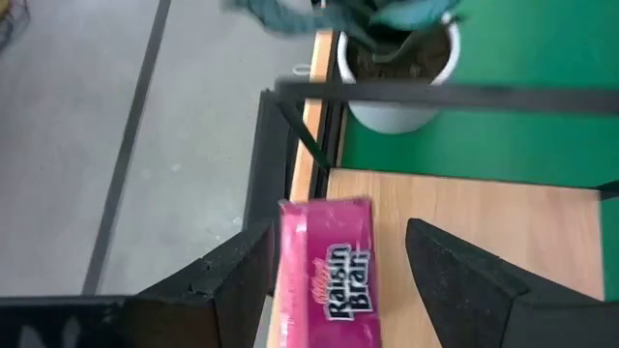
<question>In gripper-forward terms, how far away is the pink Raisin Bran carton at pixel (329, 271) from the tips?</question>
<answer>0.012 m forward.</answer>
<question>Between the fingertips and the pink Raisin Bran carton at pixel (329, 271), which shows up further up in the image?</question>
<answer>The fingertips.</answer>
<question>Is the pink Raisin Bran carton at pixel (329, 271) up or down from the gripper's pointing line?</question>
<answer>Down.</answer>
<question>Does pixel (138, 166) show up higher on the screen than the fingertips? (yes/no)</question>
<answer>Yes.</answer>
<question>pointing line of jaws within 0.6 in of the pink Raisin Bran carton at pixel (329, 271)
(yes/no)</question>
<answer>no</answer>
